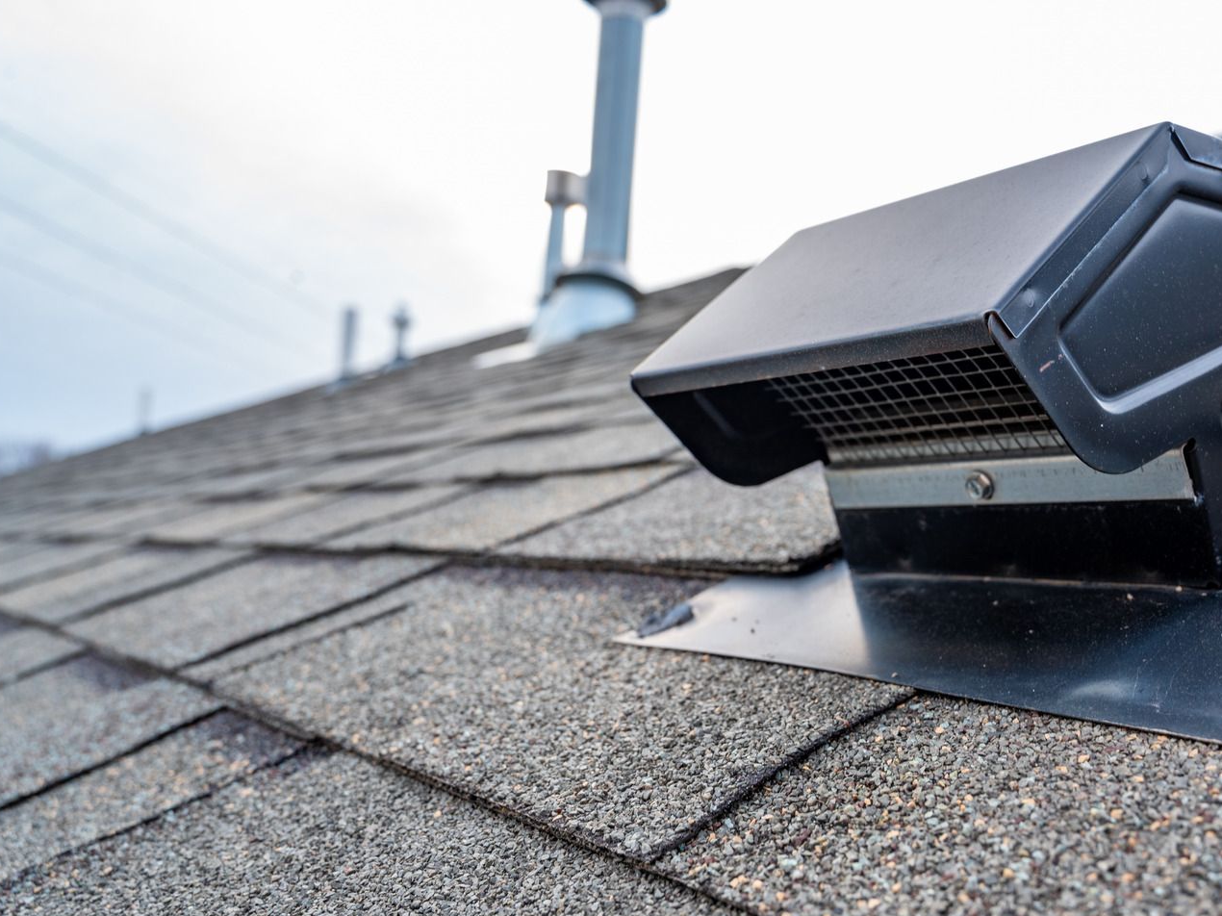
measured depth of the metal pipe at (559, 203): 278.2 cm.
measured depth of the vent side panel at (1192, 290): 44.5 cm.
measured depth of the vent mesh screen: 50.3 cm.
measured depth of the vent hood lip at (815, 356): 43.8 cm.
measured depth of the spot at (1140, 216): 41.7 cm.
measured depth of the spot at (937, 524): 54.8 cm.
